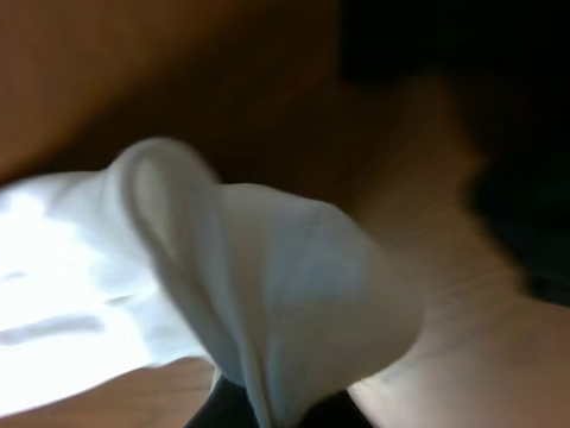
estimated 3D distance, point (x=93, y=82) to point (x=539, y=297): 285 millimeters
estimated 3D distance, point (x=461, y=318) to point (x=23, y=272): 297 millimeters
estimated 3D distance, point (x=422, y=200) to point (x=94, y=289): 220 millimeters
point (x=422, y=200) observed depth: 211 millimeters
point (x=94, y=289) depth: 262 millimeters
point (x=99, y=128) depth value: 240 millimeters
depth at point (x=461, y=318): 223 millimeters
